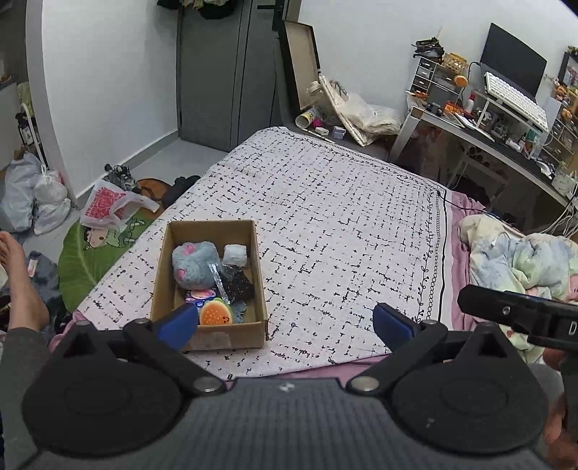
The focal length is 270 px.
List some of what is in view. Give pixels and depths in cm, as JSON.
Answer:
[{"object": "brown open-topped cardboard box", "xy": [210, 285], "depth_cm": 41.3}, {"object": "dark speckled pouch", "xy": [235, 283], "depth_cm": 41.7}, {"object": "white cube", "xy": [236, 254], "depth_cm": 46.2}, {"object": "white black-flecked quilt", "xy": [325, 224], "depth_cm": 59.3}, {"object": "fluffy blue plush toy", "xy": [193, 264], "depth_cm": 39.0}, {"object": "burger toy", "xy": [216, 313], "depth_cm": 35.7}]

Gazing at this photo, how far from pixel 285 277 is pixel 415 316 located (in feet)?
0.846

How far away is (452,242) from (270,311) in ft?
1.699

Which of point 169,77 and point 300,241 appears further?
point 169,77

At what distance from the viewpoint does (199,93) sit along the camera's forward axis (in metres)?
1.457

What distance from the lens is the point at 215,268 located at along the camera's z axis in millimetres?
406

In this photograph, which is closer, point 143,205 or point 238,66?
point 143,205

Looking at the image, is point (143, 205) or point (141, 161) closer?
point (143, 205)

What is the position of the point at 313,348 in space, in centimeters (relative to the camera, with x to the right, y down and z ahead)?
(4.2, 16.5, 38.8)

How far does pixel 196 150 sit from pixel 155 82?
1.782 feet

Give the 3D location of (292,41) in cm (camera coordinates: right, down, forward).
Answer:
(2.6, -79.7, 85.9)

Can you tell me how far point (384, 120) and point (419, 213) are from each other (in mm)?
494

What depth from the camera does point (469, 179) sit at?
1091 millimetres

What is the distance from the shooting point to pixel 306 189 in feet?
2.223

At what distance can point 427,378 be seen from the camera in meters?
0.056

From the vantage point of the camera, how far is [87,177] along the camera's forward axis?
111.2 centimetres

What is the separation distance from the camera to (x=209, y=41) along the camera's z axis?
1191mm

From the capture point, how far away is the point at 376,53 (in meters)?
0.973
